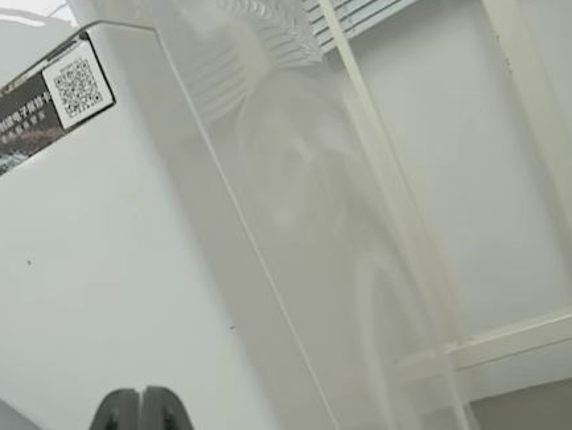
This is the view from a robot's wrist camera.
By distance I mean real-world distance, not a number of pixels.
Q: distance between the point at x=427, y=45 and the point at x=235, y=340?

My estimate is 0.99 m.

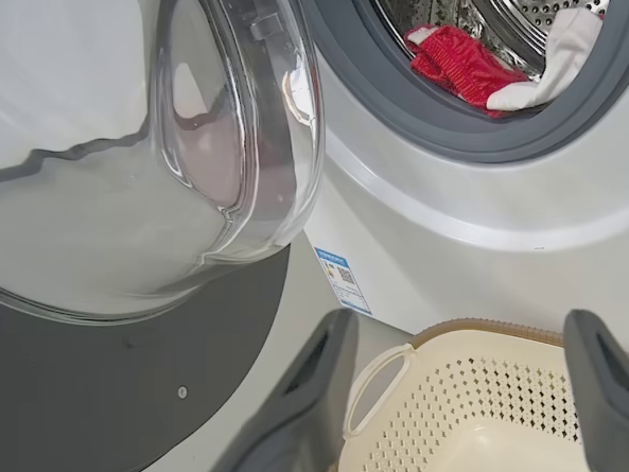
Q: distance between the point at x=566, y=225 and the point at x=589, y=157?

My estimate is 0.07 m.

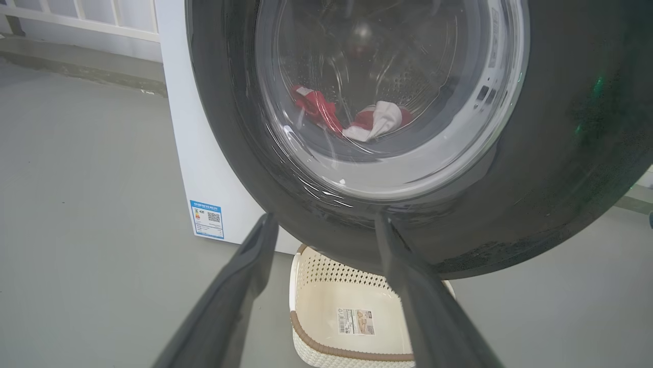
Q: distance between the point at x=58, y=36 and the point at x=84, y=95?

My estimate is 0.44 m.

